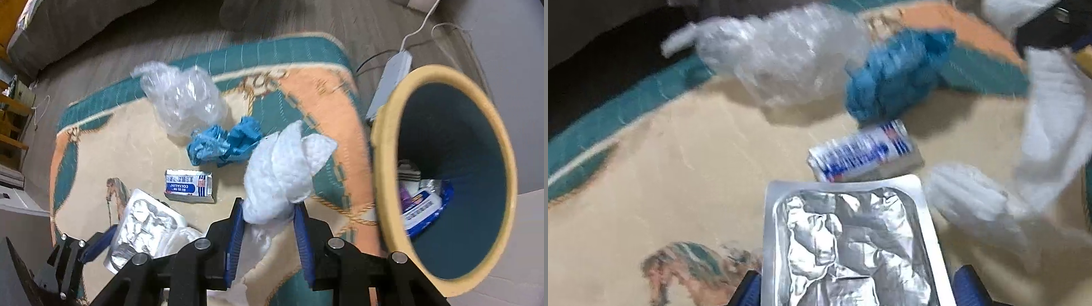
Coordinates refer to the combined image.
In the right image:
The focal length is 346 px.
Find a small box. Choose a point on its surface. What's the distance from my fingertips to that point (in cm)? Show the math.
Where the fingertips would meet: at (862, 278), depth ~ 13.1 cm
Small box: at (864, 155), depth ~ 17.9 cm
Ahead = object depth - fingertip depth = 17.9 - 13.1 = 4.8 cm
Right of the fingertips ~ 0.1 cm
Down from the fingertips ~ -5.2 cm
Distance = sqrt(ahead**2 + right**2 + down**2) = sqrt(4.8**2 + 0.1**2 + (-5.2)**2) = 7.1 cm
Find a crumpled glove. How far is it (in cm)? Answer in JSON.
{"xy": [898, 74], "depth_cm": 17.6}
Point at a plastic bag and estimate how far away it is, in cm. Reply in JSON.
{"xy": [776, 59], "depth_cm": 19.1}
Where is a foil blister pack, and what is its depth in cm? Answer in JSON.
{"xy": [856, 289], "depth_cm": 11.1}
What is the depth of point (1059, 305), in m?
0.141
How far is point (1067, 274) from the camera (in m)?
0.149
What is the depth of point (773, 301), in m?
0.111
